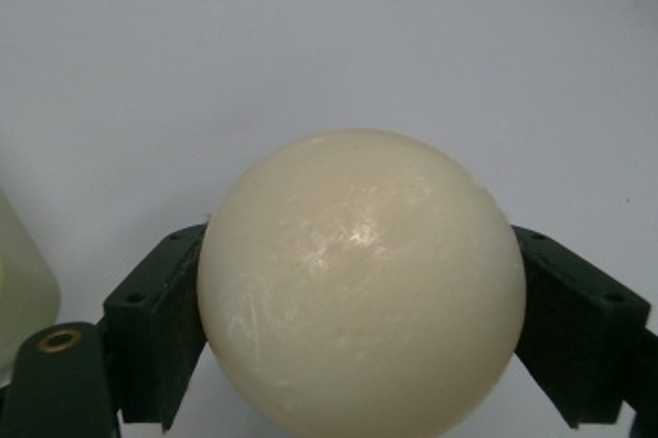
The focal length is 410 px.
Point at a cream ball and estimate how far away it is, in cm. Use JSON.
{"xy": [361, 267], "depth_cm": 6.9}
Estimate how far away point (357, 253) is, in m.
0.07
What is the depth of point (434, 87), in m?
0.21
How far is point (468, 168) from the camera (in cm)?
18.5
